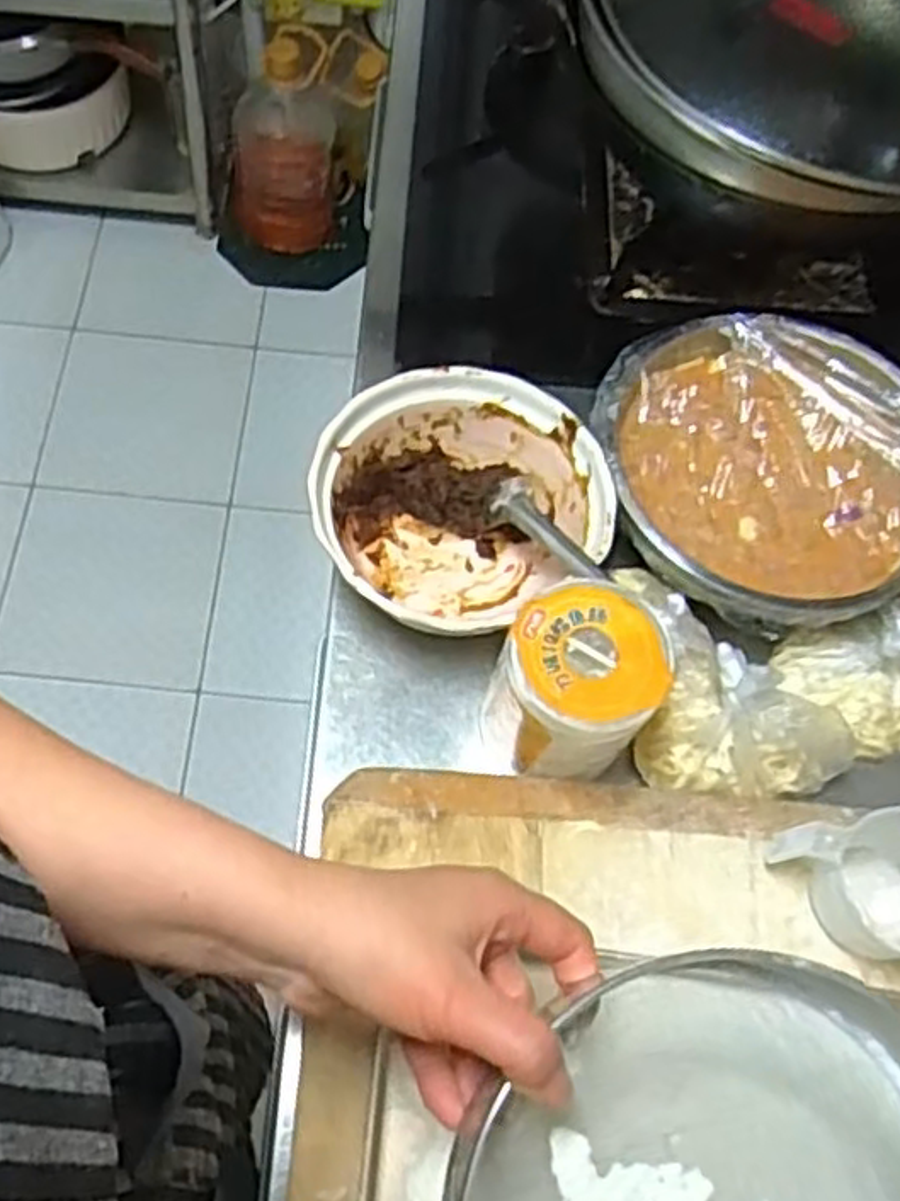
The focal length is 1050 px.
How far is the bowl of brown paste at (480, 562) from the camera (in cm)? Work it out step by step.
Edges: (308, 502), (617, 502)
Physical size ~ 19.7 cm
Apparent size = 617 - 308 = 309 px
Depth = focal length * physical size / apparent size = 1050 * 19.7 / 309 = 66.9 cm
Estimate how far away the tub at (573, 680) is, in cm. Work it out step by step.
Edges: (583, 582), (583, 780)
Physical size ~ 10.9 cm
Apparent size = 780 - 582 = 198 px
Depth = focal length * physical size / apparent size = 1050 * 10.9 / 198 = 57.8 cm
